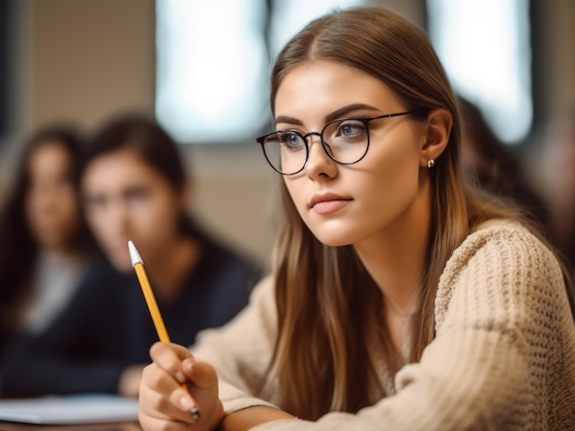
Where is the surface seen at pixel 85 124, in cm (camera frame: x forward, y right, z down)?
(420, -107, -48)

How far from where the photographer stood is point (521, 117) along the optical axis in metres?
4.12

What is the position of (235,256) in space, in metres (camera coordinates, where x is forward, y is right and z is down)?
(2.19, -0.14, 0.11)

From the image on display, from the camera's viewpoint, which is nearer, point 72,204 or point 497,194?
point 497,194

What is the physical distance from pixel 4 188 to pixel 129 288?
230cm

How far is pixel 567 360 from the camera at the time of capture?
3.66 feet

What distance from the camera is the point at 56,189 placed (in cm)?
310

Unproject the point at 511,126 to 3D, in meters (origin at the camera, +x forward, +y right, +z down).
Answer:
(4.13, 1.16, -0.46)

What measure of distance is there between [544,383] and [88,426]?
68 centimetres

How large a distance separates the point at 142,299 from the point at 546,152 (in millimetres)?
2618

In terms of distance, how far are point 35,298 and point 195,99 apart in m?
1.57

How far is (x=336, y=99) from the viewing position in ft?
3.58

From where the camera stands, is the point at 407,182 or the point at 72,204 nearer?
the point at 407,182

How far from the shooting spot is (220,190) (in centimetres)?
423

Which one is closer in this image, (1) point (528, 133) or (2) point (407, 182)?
(2) point (407, 182)

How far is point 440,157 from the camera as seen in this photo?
1.24 meters

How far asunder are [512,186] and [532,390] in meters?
1.18

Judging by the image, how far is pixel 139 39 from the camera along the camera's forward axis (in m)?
4.21

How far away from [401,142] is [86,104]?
3381mm

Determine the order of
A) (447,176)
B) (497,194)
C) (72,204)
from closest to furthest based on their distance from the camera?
(447,176)
(497,194)
(72,204)

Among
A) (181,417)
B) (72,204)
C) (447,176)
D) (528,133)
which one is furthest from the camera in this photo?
(528,133)

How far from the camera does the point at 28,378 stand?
207cm

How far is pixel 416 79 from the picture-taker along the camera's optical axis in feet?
3.77
